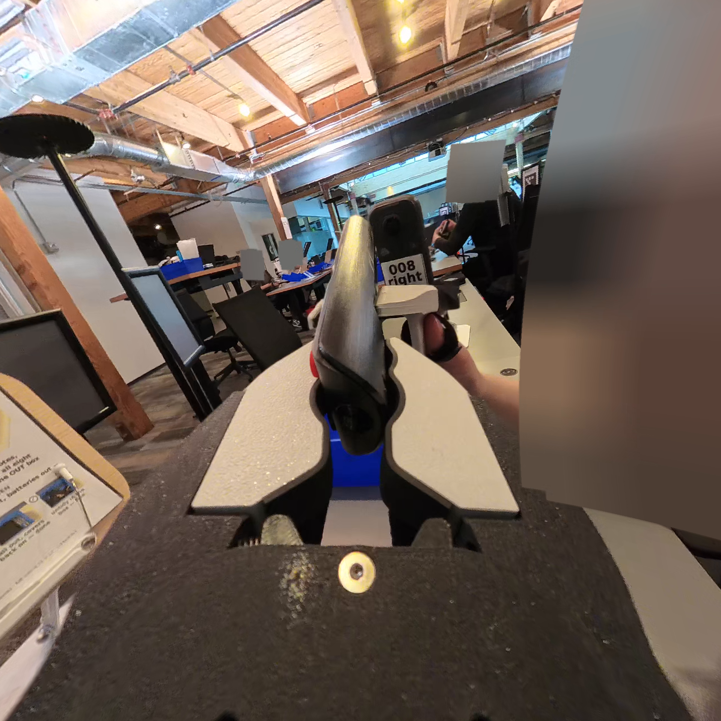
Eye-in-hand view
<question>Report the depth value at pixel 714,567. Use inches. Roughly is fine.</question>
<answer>18 inches</answer>
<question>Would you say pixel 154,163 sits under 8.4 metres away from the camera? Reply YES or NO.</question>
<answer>YES</answer>
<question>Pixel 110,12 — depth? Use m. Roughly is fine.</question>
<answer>1.80 metres</answer>
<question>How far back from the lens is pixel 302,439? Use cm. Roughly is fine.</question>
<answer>8 centimetres</answer>
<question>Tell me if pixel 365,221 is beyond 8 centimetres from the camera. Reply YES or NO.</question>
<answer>YES</answer>
